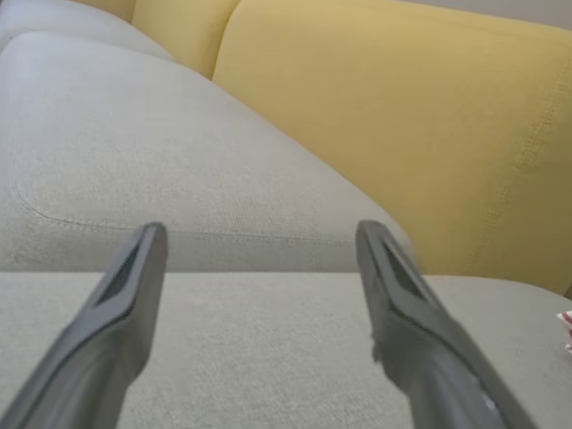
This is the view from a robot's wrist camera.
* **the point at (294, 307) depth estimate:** 13.7 in
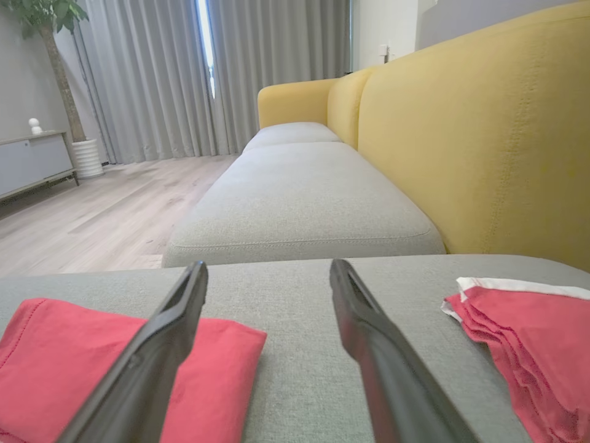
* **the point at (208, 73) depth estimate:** 132.2 in
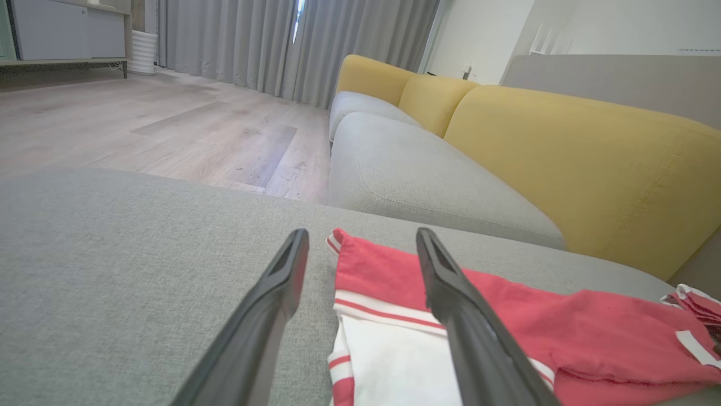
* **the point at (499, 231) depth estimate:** 24.1 in
